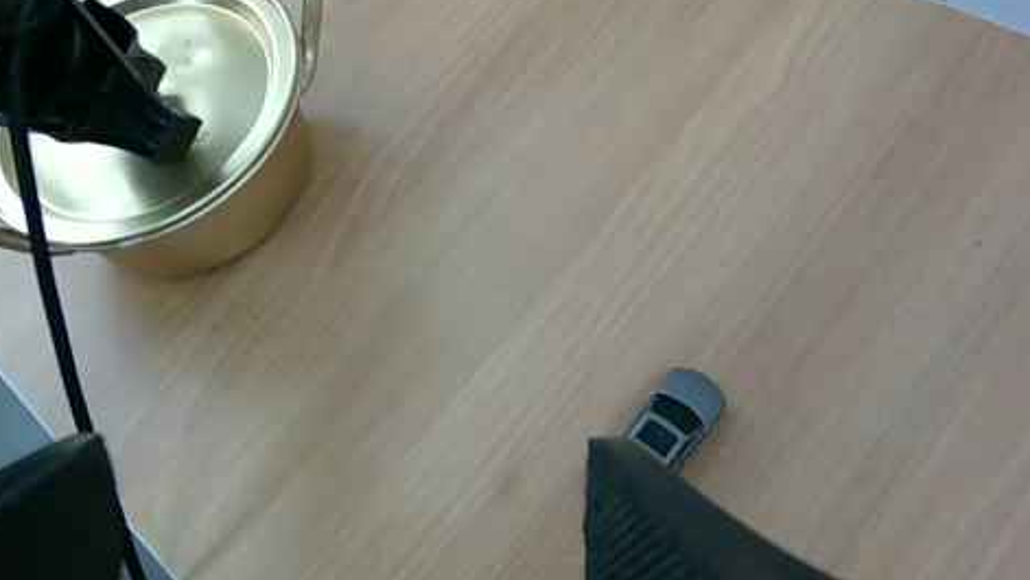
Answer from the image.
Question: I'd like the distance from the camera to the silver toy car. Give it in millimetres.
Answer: 339 millimeters

